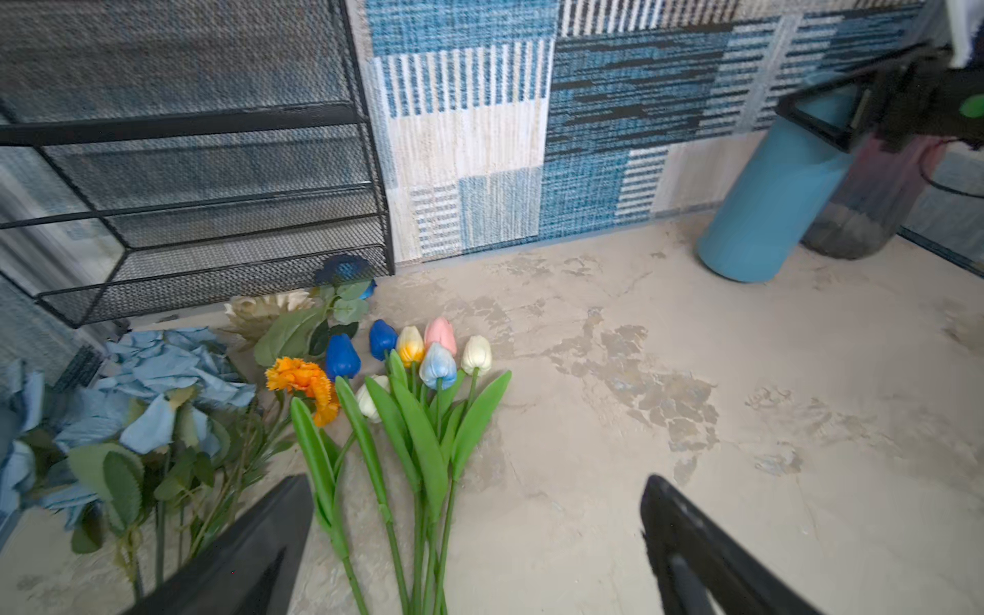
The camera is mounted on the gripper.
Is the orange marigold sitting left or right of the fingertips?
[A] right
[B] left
[B]
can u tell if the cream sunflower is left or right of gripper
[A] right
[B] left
[B]
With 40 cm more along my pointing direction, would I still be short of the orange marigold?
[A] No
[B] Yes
[A]
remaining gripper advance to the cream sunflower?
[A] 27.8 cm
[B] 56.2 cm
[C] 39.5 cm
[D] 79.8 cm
[A]
